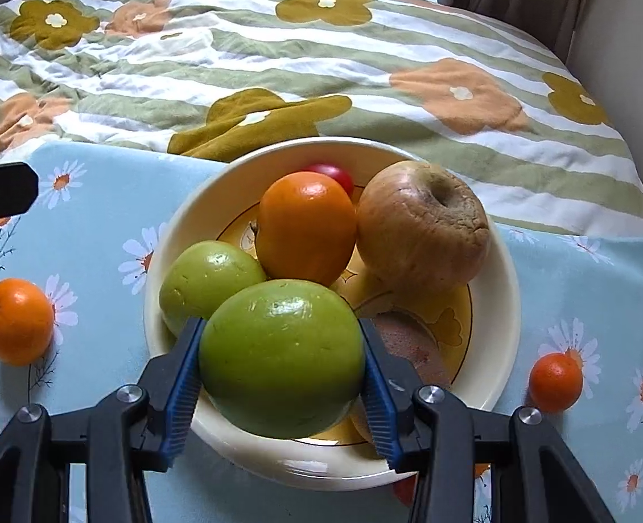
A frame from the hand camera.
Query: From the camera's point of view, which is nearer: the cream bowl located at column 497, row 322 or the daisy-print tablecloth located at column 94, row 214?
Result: cream bowl
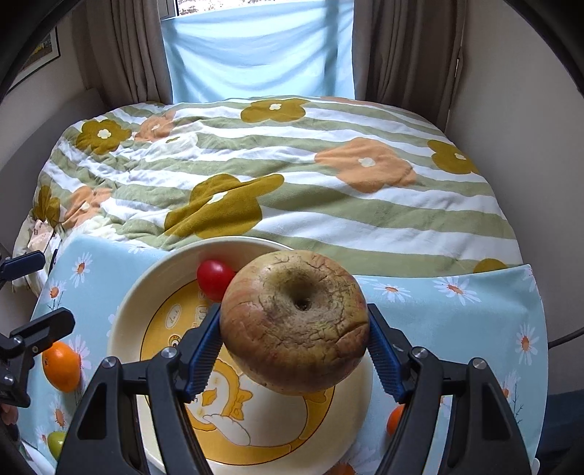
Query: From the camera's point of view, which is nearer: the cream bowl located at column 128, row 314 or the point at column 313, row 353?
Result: point at column 313, row 353
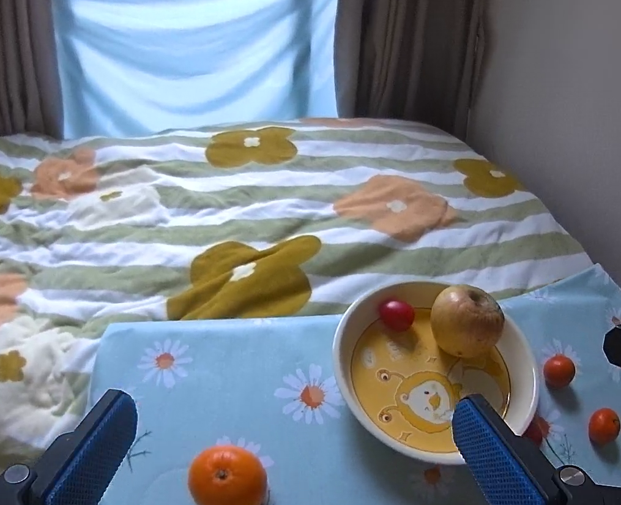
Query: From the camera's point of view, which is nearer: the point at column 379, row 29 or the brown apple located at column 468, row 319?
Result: brown apple located at column 468, row 319
